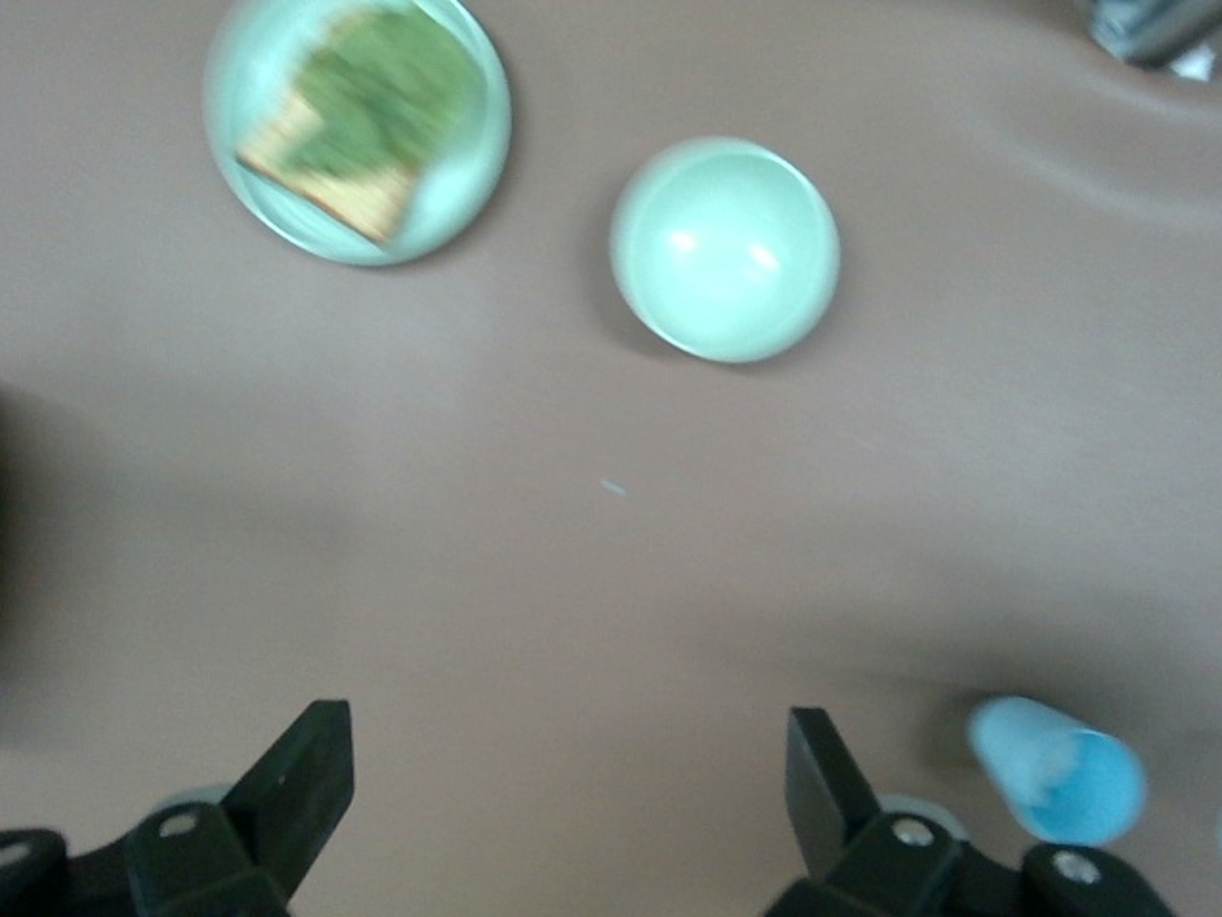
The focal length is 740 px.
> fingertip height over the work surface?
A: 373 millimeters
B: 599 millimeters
A
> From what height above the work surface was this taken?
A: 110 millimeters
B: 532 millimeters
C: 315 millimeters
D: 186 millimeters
B
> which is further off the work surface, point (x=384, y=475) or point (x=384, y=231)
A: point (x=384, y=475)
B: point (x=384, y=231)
B
